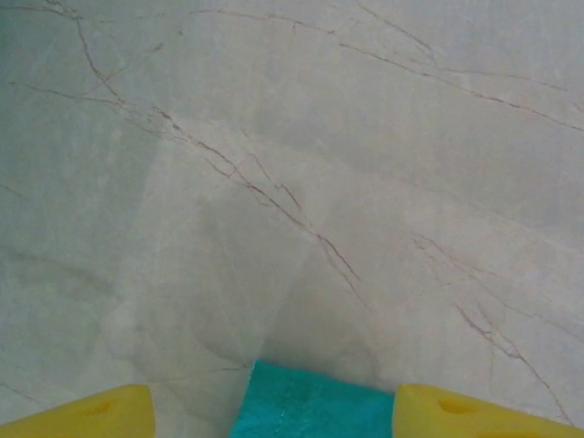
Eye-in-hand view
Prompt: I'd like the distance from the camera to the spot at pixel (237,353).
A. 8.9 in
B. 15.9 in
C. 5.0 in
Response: C.

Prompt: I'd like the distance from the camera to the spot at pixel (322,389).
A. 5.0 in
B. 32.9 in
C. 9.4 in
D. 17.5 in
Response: A.

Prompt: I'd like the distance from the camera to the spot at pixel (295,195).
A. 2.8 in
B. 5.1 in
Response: B.

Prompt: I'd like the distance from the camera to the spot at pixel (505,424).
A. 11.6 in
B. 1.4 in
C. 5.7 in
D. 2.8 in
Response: D.

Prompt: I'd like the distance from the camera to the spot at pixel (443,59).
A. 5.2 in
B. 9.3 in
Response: A.

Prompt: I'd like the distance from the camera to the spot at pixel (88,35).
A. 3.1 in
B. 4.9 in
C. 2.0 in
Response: B.

